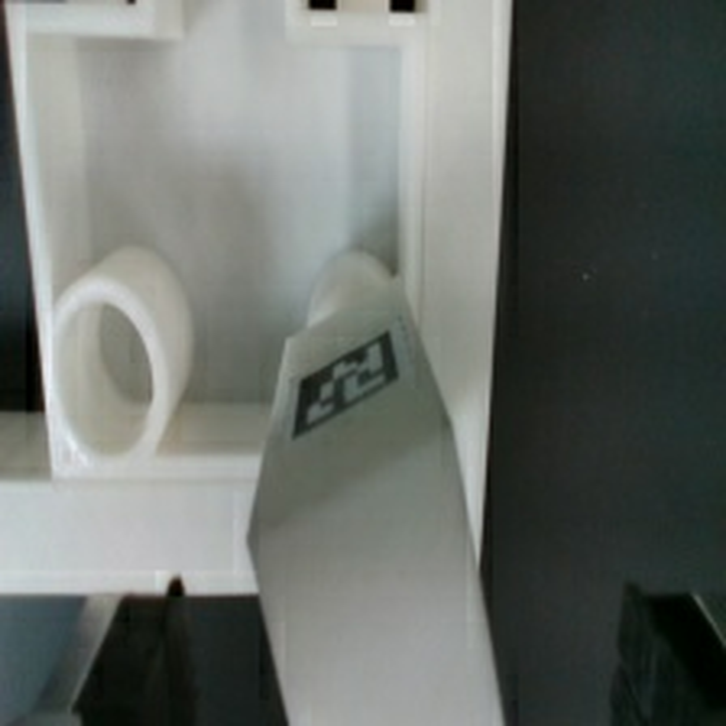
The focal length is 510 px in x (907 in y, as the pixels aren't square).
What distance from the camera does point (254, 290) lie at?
171 mm

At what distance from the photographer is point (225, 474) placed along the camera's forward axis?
0.489 feet

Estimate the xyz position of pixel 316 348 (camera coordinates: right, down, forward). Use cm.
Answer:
(-1.3, -0.1, 12.5)

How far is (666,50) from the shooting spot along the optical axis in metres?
0.164

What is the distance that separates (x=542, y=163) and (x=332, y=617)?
4.87 inches

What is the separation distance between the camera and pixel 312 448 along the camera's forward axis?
88mm

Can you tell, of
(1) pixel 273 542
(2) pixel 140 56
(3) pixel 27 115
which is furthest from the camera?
(2) pixel 140 56

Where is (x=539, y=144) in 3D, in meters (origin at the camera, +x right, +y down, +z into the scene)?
(0.056, -0.039, 0.167)

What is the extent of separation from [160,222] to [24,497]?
6.0cm

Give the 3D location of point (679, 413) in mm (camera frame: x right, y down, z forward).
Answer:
(113, 11, 186)

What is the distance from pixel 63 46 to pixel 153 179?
31mm

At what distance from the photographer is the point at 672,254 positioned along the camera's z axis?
0.176m

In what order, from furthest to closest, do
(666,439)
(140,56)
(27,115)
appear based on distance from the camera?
(666,439)
(140,56)
(27,115)

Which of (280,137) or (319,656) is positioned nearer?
(319,656)

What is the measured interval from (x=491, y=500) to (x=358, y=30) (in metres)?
0.106

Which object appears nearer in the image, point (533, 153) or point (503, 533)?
point (533, 153)

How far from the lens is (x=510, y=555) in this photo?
19.2cm

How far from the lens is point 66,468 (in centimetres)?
14.9

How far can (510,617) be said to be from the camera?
19.7cm

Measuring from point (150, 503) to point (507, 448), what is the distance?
11.9cm

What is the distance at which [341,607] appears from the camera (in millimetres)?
79

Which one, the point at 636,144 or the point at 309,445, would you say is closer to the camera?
the point at 309,445
